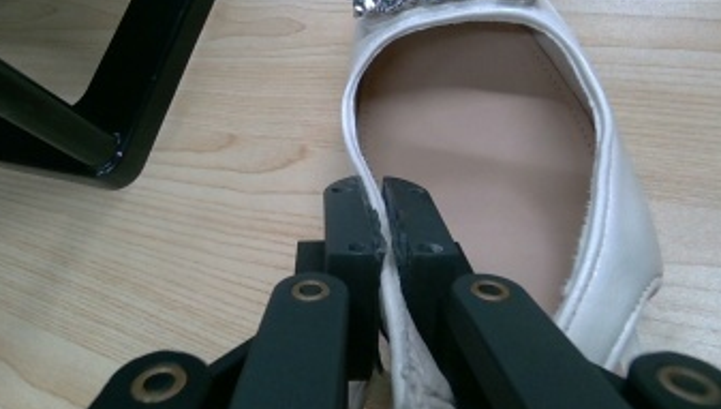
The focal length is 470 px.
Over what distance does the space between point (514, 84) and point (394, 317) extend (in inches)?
4.29

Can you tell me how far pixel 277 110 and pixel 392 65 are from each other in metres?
0.05

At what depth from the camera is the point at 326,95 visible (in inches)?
7.26

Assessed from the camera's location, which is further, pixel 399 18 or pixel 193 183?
pixel 193 183

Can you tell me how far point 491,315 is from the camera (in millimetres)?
68

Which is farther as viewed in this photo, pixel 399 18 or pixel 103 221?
pixel 103 221

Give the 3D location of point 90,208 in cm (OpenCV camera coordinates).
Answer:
(-11.7, 0.2, 19.5)

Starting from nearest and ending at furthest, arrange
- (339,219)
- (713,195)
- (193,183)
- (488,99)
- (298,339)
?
(298,339)
(339,219)
(713,195)
(488,99)
(193,183)

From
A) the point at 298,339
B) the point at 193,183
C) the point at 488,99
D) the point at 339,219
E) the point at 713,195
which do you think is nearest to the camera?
the point at 298,339

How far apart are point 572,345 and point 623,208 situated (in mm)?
44

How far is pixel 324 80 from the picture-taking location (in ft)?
0.61

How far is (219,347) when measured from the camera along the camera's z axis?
159 mm

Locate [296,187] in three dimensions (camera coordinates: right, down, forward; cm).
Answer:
(-2.4, -0.6, 17.3)

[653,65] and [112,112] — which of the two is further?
[112,112]

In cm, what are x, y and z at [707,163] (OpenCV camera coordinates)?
(10.1, -1.2, 14.1)

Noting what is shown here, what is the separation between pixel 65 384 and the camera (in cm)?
16.9

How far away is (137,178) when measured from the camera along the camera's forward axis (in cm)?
19.4

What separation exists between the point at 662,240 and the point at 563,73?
5.6 centimetres

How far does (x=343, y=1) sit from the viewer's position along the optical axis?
0.20 m

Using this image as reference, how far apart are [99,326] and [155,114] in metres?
0.09

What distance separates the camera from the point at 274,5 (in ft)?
0.69

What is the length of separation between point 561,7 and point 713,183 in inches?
3.09

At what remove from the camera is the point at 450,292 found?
7.6 centimetres
